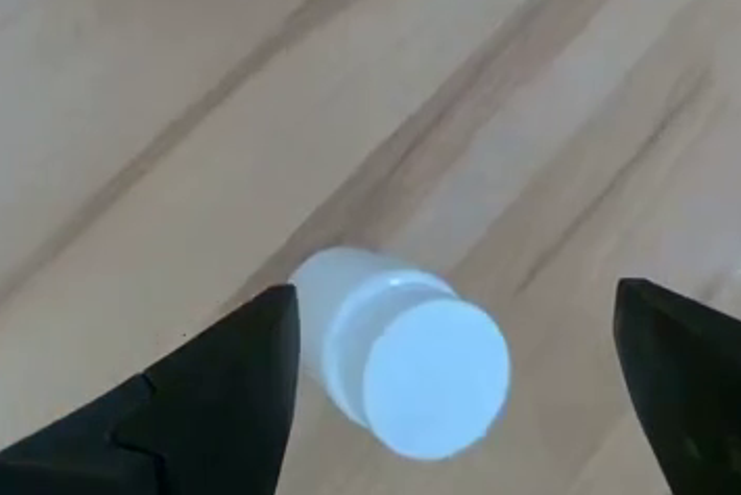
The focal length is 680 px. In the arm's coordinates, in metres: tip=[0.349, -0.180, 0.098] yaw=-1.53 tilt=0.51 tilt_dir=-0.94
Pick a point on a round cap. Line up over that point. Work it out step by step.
Round cap: at (439, 362)
Spot straight below the gripper: (286, 228)
Error right in the picture ≈ 0.013 m
Error up in the picture ≈ -0.022 m
Picture right, in the arm's axes = (cos(yaw), sin(yaw)) = (cos(-1.53), sin(-1.53)) = (0.041, -0.999)
Picture up, in the arm's axes = (-sin(yaw), cos(yaw)) = (0.999, 0.041)
Move = error right × picture right + error up × picture up = 0.013 × (0.041, -0.999) + (-0.022) × (0.999, 0.041) = (-0.021, -0.014) m
New position = tip + move = (0.349, -0.180) + (-0.021, -0.014) = (0.328, -0.194) m
Distance to move = √((-0.021)² + (-0.014)²) = 0.025 m
Lined up to begin with (within 0.02 m)? 0.025 ≥ 0.02, so no
